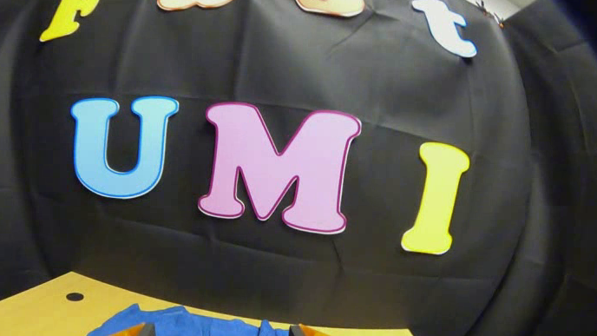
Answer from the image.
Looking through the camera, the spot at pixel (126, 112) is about 58.3 centimeters away.
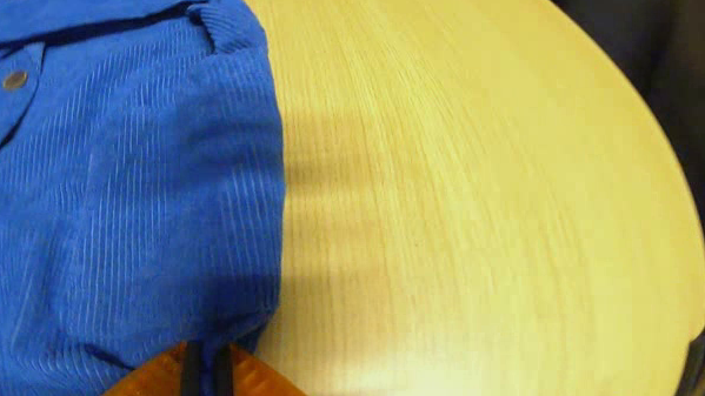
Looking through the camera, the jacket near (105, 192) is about 15.1 centimeters away.
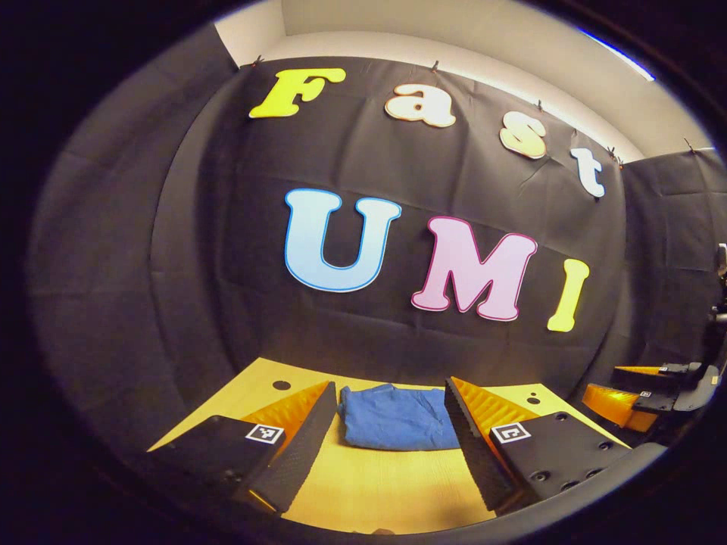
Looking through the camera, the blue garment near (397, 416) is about 53.5 centimeters away.
